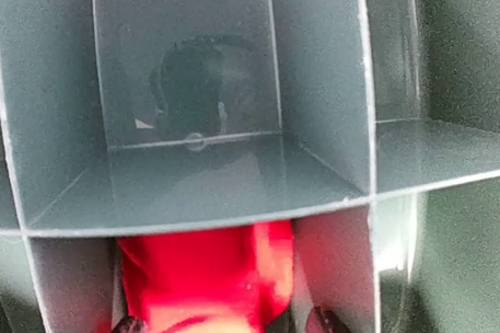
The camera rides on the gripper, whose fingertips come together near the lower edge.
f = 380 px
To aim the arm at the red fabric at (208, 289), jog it 0.5 centimeters to the left and 0.5 centimeters up.
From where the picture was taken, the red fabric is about 9.7 centimeters away.
